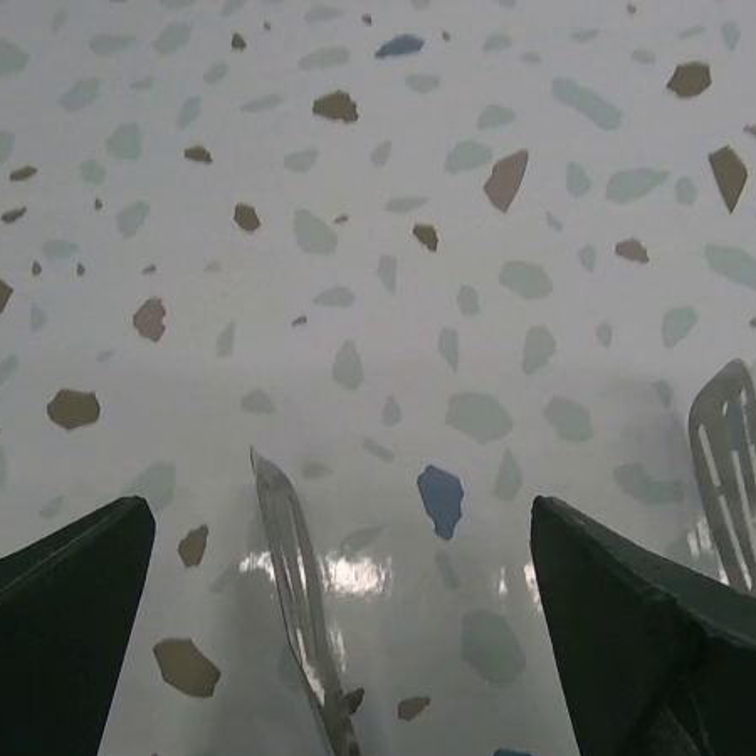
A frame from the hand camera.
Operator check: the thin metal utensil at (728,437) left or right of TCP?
right

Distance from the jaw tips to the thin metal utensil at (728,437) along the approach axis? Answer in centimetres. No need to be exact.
4

